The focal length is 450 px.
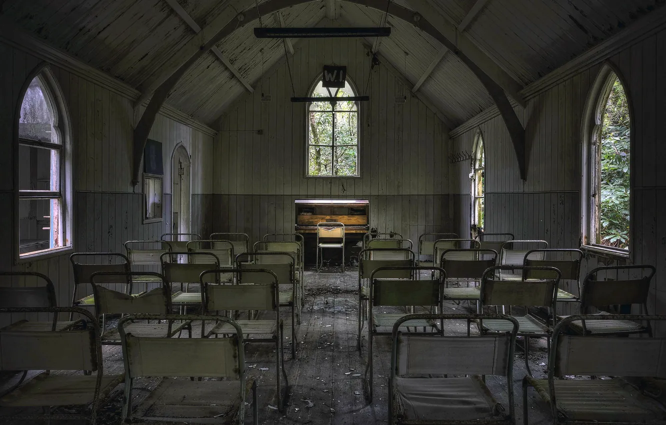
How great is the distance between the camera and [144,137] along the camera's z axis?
22.2ft

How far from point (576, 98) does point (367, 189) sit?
238 inches

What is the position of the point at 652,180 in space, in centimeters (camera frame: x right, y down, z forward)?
(270, -27, 379)

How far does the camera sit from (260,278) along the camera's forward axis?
3678 mm

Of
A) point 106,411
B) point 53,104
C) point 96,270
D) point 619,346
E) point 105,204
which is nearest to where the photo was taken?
point 619,346

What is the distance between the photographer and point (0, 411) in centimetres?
296

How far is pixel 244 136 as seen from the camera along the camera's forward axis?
35.8 ft

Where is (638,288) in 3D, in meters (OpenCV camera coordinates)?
(2.19, 0.54, 3.21)

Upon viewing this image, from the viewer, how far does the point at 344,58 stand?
10.7 m

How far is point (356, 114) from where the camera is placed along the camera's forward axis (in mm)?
10859

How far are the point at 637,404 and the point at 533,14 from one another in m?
4.34

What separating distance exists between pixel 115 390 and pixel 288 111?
8.42 metres

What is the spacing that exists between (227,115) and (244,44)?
2.73 meters

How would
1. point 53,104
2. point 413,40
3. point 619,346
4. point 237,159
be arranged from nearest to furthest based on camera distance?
point 619,346
point 53,104
point 413,40
point 237,159

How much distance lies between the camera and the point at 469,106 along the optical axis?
878cm

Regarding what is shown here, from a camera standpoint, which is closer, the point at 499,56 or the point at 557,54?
the point at 557,54

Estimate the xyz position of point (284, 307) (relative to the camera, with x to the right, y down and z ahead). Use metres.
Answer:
(-0.64, 1.26, 5.91)

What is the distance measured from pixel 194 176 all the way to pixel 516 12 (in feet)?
22.6

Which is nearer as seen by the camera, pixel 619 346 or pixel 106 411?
pixel 619 346

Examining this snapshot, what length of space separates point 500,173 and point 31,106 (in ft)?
22.0

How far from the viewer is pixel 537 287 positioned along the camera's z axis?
3090 millimetres

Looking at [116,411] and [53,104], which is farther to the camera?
[53,104]

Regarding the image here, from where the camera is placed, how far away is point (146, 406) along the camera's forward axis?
1.98 metres
